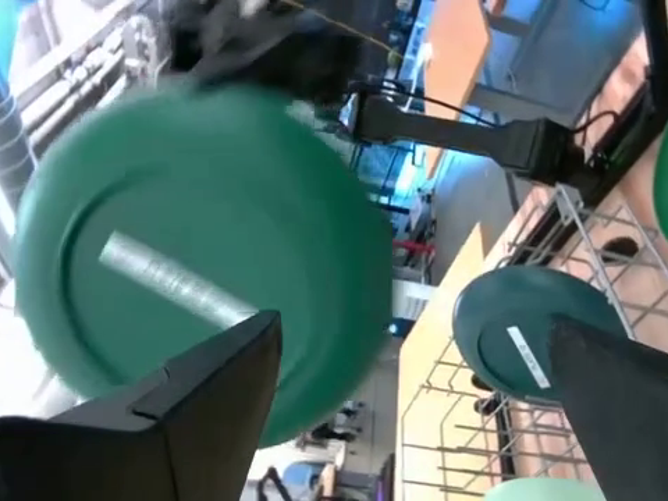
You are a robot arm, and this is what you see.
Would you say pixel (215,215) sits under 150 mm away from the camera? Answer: No.
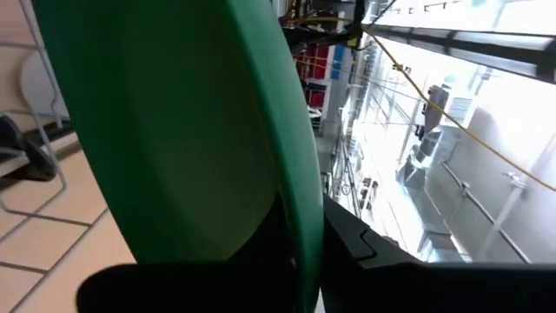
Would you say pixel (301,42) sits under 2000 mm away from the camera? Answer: Yes.
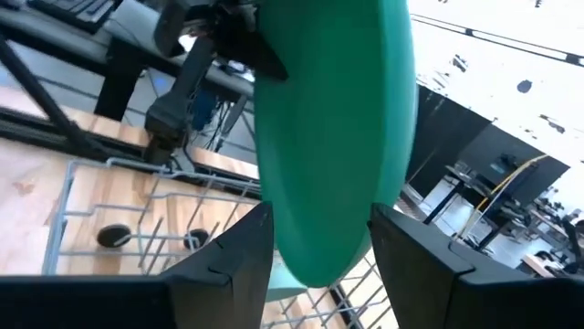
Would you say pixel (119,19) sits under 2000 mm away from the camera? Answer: Yes.
